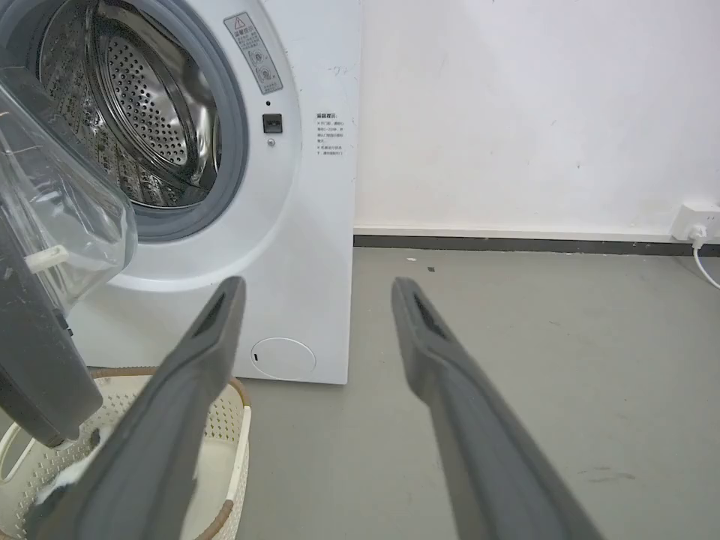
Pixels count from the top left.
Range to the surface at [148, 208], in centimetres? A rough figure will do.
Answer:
50
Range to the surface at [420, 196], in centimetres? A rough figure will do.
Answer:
100
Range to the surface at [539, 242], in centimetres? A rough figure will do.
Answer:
108
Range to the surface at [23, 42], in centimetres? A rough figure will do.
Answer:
38
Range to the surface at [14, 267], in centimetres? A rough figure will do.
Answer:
16
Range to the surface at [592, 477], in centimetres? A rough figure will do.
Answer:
59
